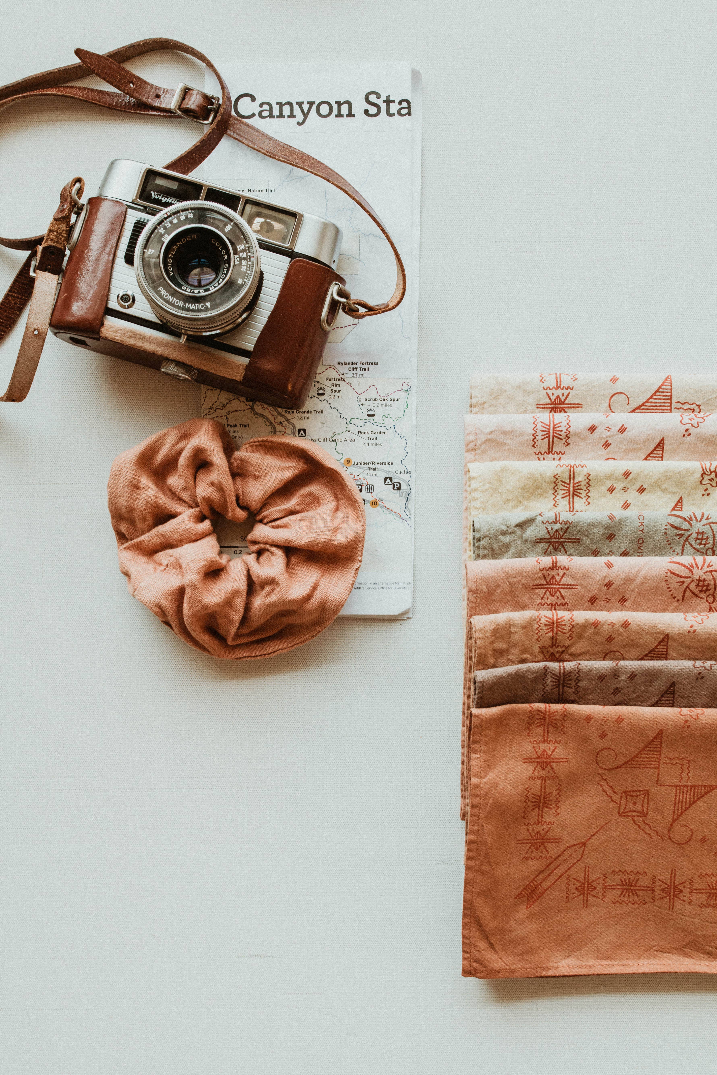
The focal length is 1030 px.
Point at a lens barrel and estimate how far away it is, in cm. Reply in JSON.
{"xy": [199, 268], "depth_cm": 47.0}
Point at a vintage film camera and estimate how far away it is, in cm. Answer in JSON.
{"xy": [200, 283], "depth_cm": 47.0}
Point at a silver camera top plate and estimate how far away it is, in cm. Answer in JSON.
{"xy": [246, 205], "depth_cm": 47.5}
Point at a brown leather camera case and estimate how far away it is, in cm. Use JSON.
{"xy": [211, 366], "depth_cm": 47.6}
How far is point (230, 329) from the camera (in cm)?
46.7
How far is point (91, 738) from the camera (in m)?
0.51
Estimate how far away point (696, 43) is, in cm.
51.9
